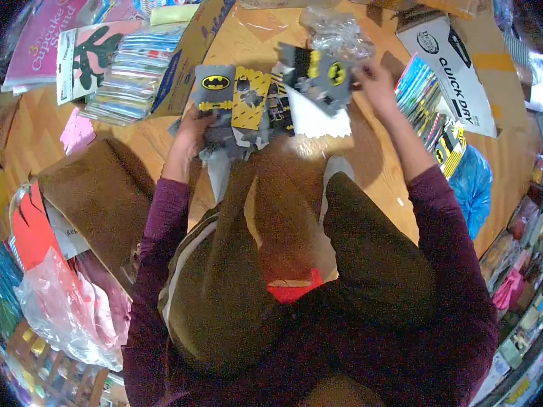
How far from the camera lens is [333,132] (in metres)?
0.507

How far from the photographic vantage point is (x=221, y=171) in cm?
51.7

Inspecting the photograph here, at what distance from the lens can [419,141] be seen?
10.68 inches

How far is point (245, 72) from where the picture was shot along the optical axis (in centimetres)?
38.7

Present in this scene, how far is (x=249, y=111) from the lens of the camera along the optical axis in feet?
1.394

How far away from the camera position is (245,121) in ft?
1.404

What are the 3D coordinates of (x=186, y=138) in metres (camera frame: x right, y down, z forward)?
(-0.157, -0.120, 0.348)

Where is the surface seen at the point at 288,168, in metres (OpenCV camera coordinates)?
(0.045, -0.092, 0.551)

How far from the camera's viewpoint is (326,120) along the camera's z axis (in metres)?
0.491

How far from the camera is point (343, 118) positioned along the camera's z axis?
494 mm

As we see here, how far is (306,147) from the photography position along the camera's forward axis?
523 millimetres
